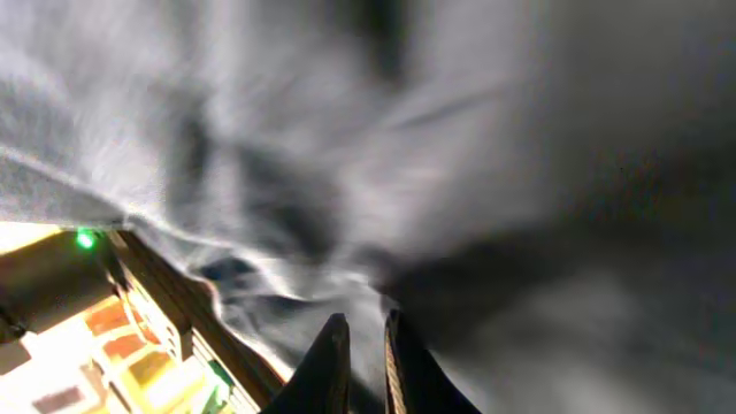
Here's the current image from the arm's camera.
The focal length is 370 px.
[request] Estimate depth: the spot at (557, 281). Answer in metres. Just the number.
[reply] 0.071
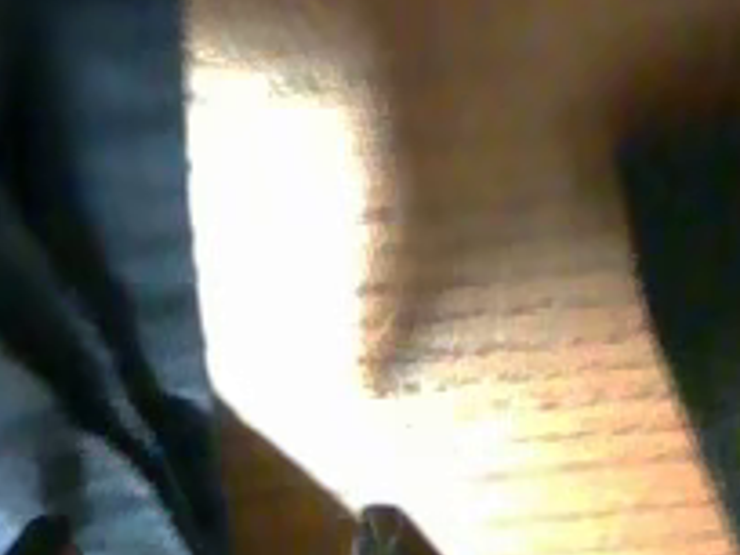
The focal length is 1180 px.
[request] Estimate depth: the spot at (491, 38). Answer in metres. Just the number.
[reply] 0.088
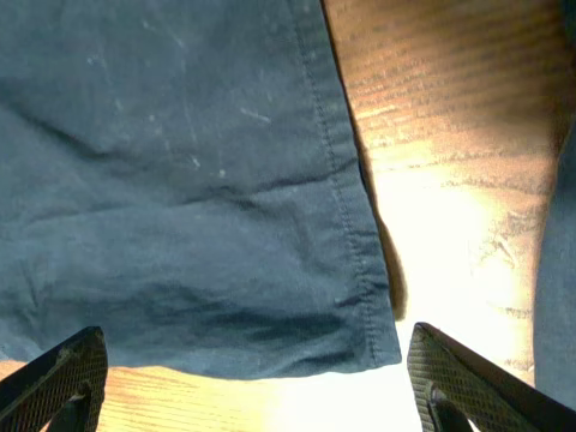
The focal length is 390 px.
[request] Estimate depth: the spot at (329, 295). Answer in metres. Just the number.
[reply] 0.194
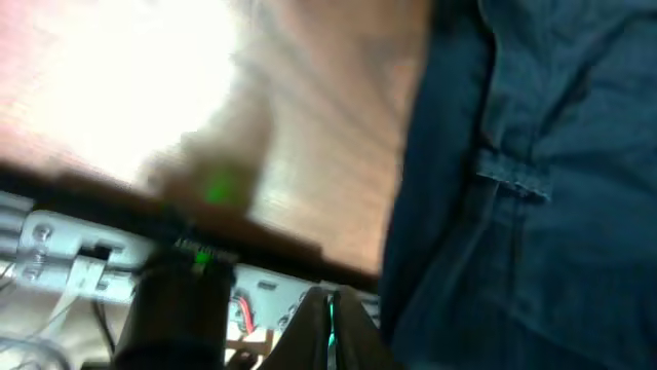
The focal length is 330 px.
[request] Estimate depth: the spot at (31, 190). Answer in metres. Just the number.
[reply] 0.200
